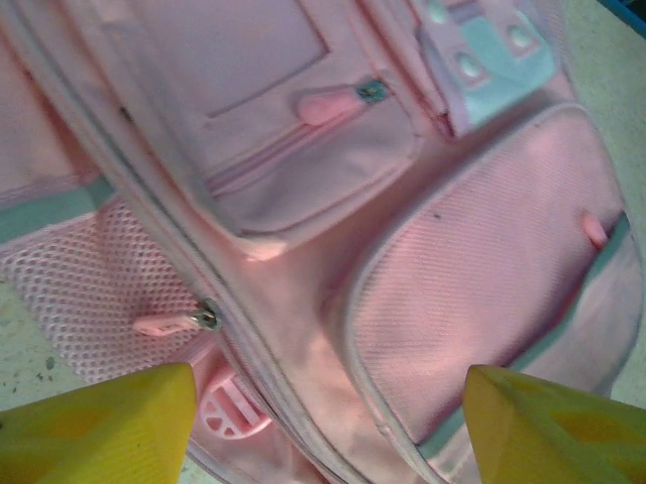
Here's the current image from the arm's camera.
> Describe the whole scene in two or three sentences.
A pink backpack with several zipped pockets, a mesh side pocket and some pale green trim lies on a light speckled surface. Two yellow gripper fingers reach in from the bottom corners of the view.
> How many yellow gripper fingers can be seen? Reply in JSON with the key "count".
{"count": 2}
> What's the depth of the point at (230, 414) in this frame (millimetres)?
179
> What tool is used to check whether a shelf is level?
A spirit level
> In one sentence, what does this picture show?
It shows a close-up of a pink bag with zips and pockets, seen from between two yellow gripper fingers.
